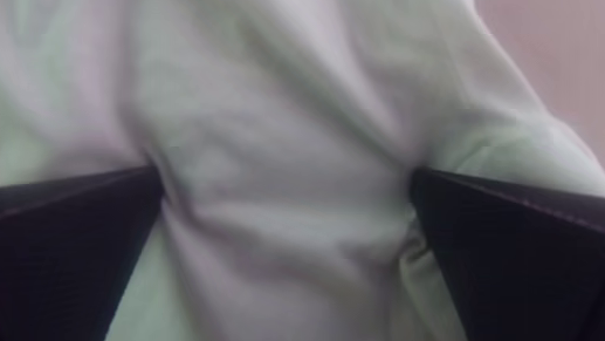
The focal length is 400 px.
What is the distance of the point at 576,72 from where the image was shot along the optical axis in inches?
4.12

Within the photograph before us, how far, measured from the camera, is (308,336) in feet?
0.323

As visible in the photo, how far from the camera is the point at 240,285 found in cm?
9.7

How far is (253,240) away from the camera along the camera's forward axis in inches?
3.76

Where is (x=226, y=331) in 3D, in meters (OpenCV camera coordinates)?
(-0.019, 0.042, 0.097)

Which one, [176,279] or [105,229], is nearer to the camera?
[105,229]

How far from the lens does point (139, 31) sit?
91 millimetres

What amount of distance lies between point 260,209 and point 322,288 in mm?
25

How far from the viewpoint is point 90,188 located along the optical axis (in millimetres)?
71

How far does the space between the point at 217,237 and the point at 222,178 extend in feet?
0.049

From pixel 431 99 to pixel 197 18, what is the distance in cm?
6.1

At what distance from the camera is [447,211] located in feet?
0.284

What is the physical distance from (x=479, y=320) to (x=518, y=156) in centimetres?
4.0

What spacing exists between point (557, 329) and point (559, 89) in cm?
8.1

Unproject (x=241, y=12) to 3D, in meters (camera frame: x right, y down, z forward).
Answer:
(-0.015, -0.038, 0.091)

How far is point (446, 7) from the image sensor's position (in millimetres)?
88

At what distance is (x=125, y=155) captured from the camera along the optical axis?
9.3cm

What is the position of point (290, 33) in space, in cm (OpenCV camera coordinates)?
(-0.3, -3.2, 9.0)

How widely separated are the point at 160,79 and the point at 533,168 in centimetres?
9.3
